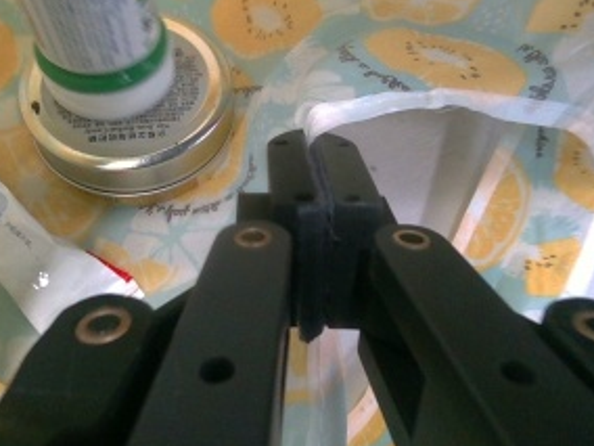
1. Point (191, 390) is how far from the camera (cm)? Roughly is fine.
About 4 cm.
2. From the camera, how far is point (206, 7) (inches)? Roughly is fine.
About 8 in.
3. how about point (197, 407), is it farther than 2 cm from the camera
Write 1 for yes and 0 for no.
1
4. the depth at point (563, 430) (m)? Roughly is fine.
About 0.04 m.
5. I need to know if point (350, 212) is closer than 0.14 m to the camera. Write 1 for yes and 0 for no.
1
